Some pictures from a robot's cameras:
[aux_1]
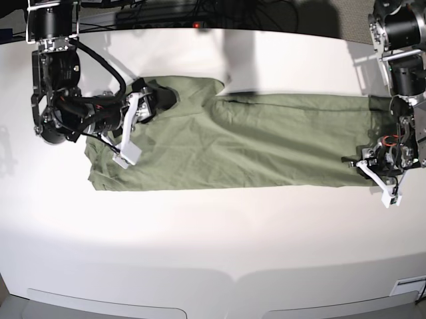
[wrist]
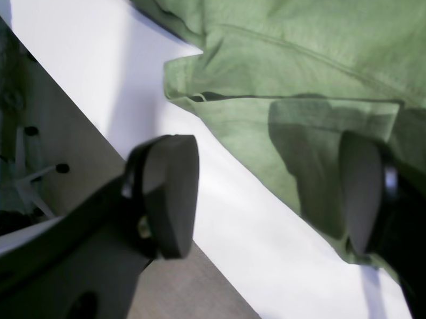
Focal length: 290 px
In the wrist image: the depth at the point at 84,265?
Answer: 6.9 cm
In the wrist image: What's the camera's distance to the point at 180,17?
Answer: 21.1 cm
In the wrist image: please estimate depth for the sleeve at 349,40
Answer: 14.5 cm
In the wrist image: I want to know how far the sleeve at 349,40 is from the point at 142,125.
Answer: 18.1 cm
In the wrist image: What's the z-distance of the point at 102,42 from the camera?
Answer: 27.3 cm
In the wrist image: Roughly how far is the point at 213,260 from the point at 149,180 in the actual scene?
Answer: 18.8 cm
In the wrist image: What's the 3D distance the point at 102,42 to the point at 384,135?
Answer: 23.9 cm
